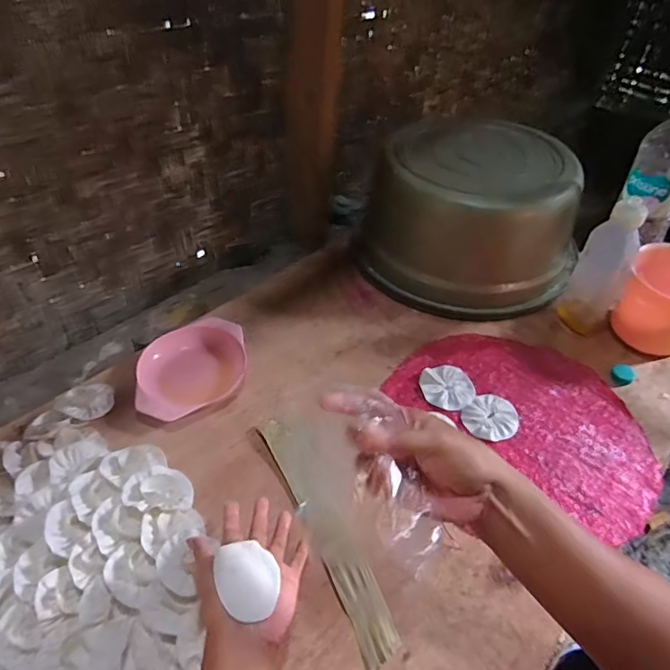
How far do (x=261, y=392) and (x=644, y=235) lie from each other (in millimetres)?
628

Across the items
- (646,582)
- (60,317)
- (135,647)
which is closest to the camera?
(646,582)

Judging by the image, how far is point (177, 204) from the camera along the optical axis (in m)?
0.917

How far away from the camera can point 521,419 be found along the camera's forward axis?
703mm

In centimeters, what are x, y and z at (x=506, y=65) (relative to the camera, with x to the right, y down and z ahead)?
(47.6, -75.2, 144.1)

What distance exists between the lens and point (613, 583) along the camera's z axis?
359 mm

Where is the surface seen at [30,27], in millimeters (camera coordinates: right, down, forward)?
(-366, -371, 624)

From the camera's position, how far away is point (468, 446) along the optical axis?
0.376 metres

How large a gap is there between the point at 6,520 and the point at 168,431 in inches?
7.69

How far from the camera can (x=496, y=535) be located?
38.6 cm

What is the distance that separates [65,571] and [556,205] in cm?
79.5

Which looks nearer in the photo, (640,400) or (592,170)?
(640,400)

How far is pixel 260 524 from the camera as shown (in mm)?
541

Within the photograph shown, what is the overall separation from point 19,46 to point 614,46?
1.816 m

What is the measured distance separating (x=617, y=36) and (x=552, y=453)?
166.0 centimetres

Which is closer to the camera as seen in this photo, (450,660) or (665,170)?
(450,660)

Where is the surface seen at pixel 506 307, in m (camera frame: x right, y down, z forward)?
(0.284, -0.045, 0.858)

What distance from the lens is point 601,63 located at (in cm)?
179.0

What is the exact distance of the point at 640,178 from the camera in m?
0.750

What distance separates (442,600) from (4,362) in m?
0.725

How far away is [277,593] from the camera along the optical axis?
443mm

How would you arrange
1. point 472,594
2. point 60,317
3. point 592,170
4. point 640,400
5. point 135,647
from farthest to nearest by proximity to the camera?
1. point 592,170
2. point 60,317
3. point 640,400
4. point 472,594
5. point 135,647

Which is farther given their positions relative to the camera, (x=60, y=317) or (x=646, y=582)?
(x=60, y=317)
